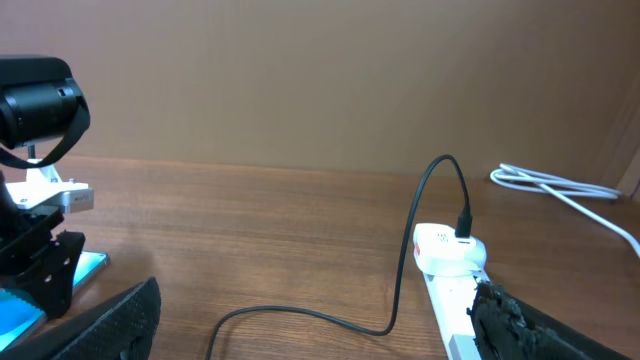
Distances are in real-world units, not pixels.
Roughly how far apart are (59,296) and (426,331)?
1.100 ft

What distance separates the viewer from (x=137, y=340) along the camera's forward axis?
0.084 metres

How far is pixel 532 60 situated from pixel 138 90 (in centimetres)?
69.7

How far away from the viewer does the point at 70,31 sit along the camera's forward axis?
0.560 meters

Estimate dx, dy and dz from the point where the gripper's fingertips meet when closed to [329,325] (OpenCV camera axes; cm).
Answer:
(1.2, 10.6, 21.6)

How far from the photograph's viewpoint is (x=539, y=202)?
0.554m

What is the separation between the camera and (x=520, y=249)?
43.1 centimetres

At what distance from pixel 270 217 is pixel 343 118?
0.238 m

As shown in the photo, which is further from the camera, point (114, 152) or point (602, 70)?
point (114, 152)

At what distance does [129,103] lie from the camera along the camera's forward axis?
61.0cm

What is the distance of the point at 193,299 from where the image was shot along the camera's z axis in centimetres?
33.2

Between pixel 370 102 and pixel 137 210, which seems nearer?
pixel 137 210

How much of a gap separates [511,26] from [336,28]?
0.930 feet

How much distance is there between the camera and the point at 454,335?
27.8 cm

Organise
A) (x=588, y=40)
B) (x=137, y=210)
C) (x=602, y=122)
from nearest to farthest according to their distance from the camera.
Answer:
(x=137, y=210) < (x=588, y=40) < (x=602, y=122)

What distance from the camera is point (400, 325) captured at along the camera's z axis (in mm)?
314

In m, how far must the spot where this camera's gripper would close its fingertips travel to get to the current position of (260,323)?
0.244

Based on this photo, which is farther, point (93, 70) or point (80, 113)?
point (93, 70)

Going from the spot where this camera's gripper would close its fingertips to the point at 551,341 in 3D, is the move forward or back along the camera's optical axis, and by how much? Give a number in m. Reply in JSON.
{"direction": "back", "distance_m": 0.031}

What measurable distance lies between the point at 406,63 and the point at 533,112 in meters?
0.249

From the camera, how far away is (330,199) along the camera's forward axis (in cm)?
53.6

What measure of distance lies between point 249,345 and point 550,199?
56.1 cm

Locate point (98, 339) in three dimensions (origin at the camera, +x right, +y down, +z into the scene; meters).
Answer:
(-0.046, 0.034, 0.068)

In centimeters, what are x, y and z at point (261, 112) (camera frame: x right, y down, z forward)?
(-10.3, -12.4, 60.4)

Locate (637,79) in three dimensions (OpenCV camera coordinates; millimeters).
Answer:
(541, -168, 544)

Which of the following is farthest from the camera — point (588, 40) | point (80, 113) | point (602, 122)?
point (602, 122)

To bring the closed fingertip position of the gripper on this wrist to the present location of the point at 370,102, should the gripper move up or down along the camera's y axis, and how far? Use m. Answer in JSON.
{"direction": "up", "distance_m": 0.173}
